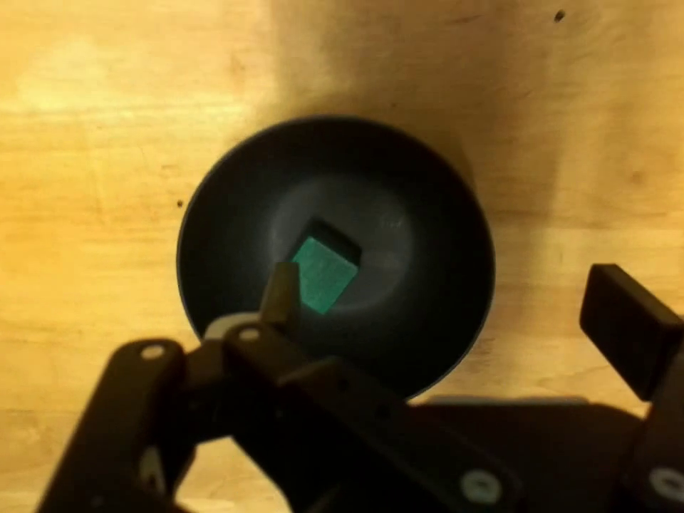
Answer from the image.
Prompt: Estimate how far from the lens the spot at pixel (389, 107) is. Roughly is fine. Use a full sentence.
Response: The spot at pixel (389, 107) sits 311 millimeters from the camera.

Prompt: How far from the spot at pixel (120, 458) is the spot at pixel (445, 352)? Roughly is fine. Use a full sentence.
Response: A straight line from the spot at pixel (445, 352) to the spot at pixel (120, 458) would be 246 millimeters long.

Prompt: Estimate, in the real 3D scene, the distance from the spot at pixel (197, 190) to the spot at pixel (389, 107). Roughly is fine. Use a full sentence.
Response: The Euclidean distance from the spot at pixel (197, 190) to the spot at pixel (389, 107) measures 122 millimeters.

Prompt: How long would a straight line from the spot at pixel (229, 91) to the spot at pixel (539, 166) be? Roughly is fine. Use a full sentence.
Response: The segment joining the spot at pixel (229, 91) and the spot at pixel (539, 166) has a length of 192 millimeters.

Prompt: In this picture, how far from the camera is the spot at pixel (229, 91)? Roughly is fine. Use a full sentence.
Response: The depth of the spot at pixel (229, 91) is 317 millimeters.

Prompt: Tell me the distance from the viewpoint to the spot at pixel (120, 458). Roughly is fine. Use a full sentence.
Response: The spot at pixel (120, 458) lies at roughly 79 millimeters from the camera.

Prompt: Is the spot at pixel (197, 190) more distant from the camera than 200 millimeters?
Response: Yes.

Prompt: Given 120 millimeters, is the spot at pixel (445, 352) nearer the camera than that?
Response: No.

